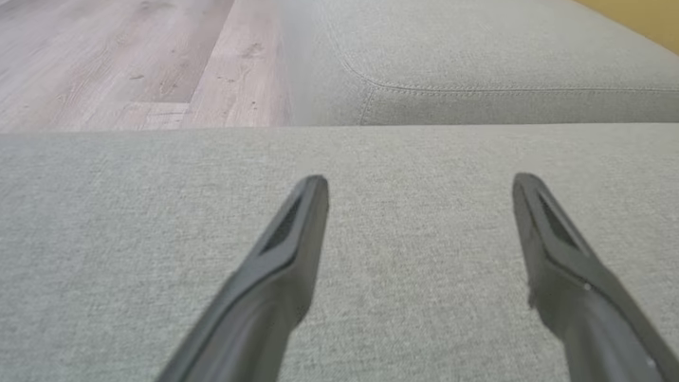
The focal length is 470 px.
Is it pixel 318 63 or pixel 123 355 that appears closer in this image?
pixel 123 355

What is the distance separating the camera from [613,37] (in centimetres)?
59.6

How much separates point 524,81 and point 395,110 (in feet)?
0.521

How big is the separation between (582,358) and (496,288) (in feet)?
0.391

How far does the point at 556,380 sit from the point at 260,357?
0.396 feet

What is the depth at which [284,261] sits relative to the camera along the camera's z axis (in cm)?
8.2

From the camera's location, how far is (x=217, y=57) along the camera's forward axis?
4.482 feet

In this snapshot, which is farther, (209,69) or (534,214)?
(209,69)

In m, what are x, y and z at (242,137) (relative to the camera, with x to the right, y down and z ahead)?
(-0.060, -0.034, 0.305)

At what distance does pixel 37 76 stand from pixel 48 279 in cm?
121.6

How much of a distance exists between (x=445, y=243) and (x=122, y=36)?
1.504 m

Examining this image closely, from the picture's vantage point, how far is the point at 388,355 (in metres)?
0.160

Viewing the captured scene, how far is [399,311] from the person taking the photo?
17.6 cm

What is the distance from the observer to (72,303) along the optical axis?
7.17 inches

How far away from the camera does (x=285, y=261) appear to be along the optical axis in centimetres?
8.2

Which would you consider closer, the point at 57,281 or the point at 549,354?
the point at 549,354

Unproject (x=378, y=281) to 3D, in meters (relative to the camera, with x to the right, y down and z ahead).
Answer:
(0.016, 0.036, 0.189)

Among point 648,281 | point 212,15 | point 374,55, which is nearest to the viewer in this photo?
point 648,281

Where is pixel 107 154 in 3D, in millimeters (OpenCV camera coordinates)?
(-128, -22, 281)

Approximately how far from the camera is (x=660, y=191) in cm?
24.5

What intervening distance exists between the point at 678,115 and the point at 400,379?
58.3cm

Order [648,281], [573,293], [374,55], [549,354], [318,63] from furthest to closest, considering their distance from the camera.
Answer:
[318,63], [374,55], [648,281], [549,354], [573,293]

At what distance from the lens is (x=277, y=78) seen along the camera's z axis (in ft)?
4.207
